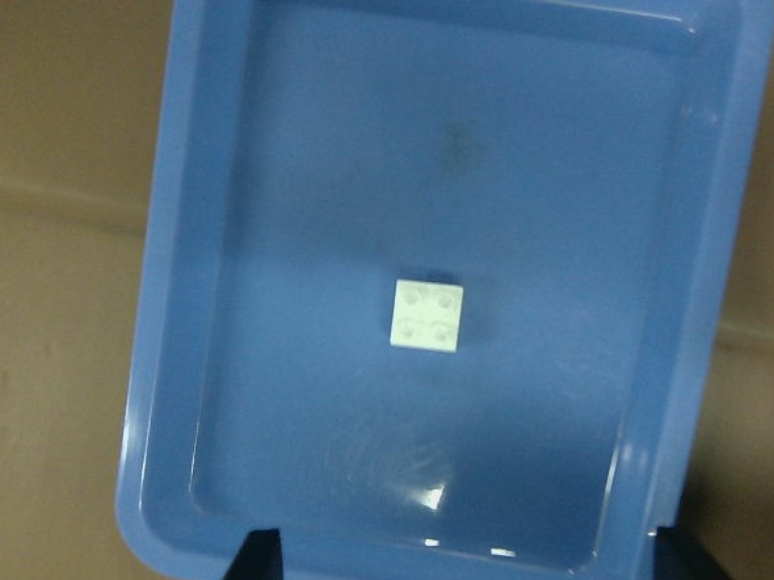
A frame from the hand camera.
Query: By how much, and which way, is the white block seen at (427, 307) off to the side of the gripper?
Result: left by 1.1 cm
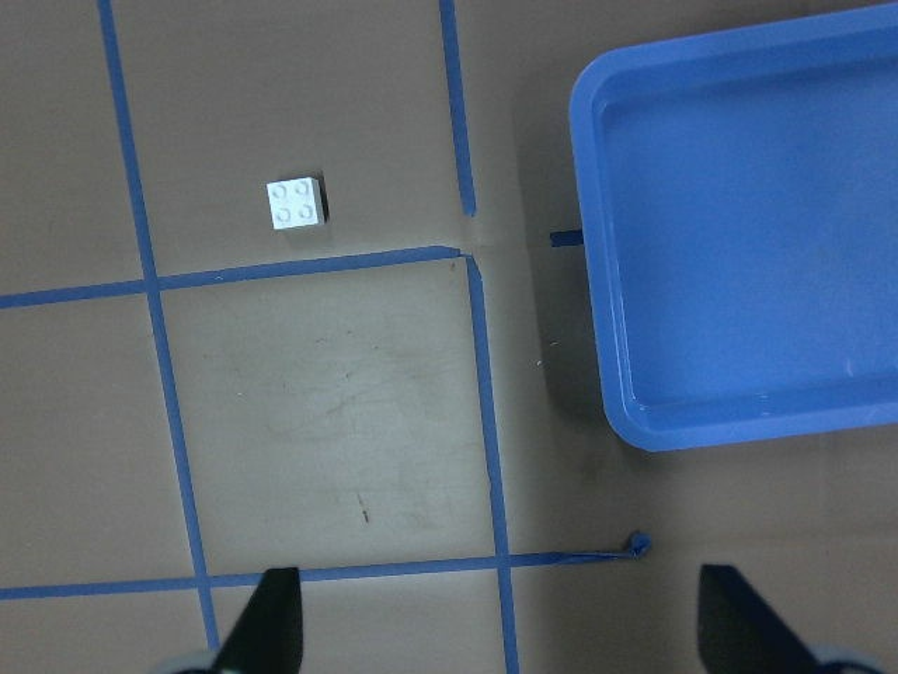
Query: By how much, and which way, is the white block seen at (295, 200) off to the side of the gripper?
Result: left by 12.4 cm
